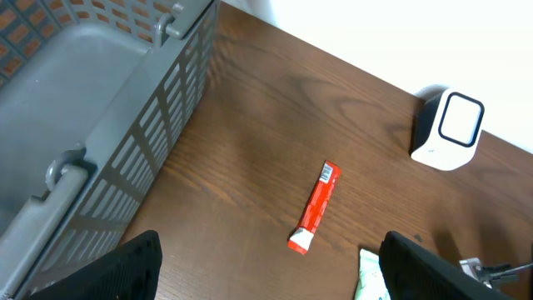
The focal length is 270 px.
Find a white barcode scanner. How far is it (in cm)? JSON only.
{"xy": [450, 116], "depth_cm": 45.6}
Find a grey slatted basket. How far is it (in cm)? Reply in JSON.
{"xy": [104, 58], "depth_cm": 42.2}
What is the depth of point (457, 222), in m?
0.479
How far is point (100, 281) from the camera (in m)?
0.066
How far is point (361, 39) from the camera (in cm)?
49.3
